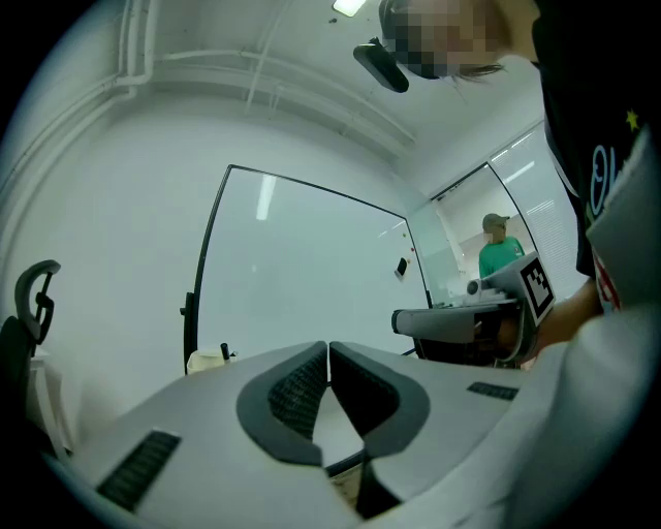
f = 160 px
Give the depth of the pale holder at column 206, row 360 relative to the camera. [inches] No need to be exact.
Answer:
11
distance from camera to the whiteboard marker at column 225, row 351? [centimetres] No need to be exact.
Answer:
25
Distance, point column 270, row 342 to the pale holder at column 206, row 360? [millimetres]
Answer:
178
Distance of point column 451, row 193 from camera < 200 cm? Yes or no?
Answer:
no
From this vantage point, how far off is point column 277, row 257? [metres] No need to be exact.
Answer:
0.51
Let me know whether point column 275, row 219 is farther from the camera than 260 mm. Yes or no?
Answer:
yes
